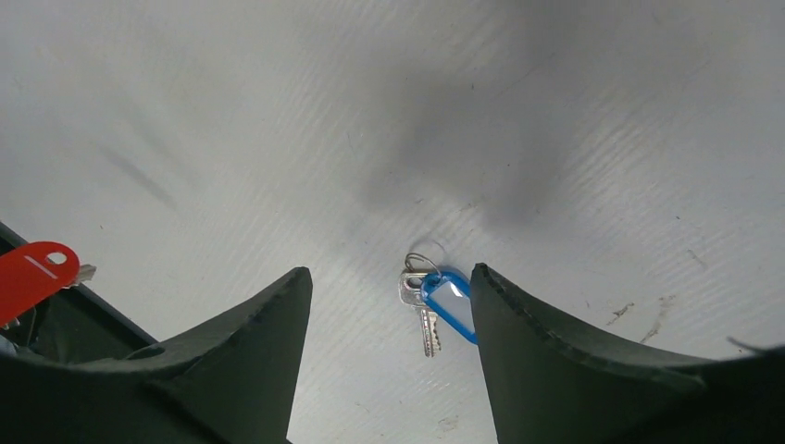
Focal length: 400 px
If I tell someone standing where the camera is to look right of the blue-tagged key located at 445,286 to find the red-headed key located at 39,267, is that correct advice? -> no
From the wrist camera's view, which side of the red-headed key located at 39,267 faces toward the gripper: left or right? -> right
